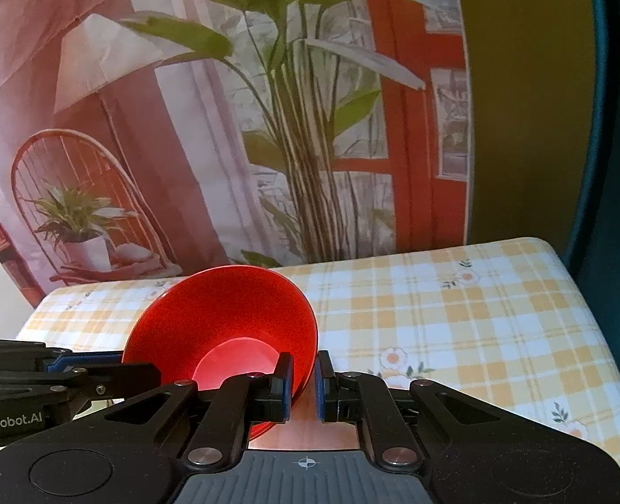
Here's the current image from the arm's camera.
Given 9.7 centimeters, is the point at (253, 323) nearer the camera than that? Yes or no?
No.
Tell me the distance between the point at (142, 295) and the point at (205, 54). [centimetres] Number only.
37.4
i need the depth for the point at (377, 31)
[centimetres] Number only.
31.3
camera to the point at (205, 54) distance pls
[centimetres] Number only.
35.3
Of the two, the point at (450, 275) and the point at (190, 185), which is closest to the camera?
point at (450, 275)
